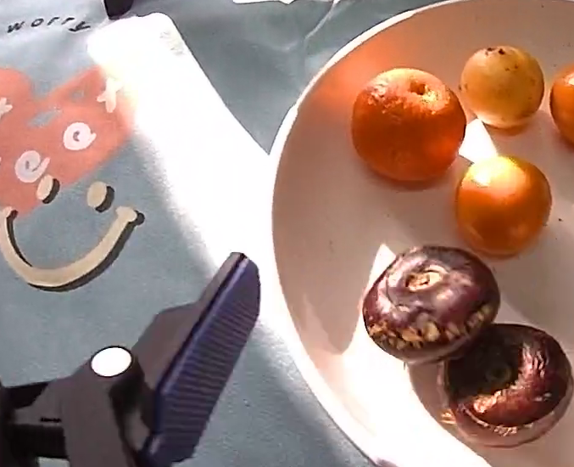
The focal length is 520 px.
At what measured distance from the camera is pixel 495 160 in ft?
0.57

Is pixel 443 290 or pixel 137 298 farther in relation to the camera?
pixel 137 298

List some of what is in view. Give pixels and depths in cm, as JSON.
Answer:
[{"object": "dark fruit", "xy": [506, 384], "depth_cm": 14.3}]

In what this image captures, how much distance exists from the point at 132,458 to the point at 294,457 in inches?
4.48

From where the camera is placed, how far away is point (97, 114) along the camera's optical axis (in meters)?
0.26

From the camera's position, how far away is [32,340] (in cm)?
20.2

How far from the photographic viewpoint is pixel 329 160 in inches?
8.05

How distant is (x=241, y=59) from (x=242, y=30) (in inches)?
0.82

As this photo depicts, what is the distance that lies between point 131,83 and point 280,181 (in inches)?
5.26

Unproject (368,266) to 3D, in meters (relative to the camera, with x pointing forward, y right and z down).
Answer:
(0.193, 0.030, 0.012)

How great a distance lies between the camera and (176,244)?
0.723 ft

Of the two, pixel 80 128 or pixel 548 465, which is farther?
pixel 80 128

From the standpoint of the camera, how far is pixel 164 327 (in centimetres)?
9.8

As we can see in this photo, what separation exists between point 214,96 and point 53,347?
14.5cm

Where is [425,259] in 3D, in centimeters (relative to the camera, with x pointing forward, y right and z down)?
(16.8, 4.5, 0.9)

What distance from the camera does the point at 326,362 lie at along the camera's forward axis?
15.5 cm

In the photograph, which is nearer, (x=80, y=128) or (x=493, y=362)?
(x=493, y=362)

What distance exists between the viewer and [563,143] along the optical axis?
211 millimetres
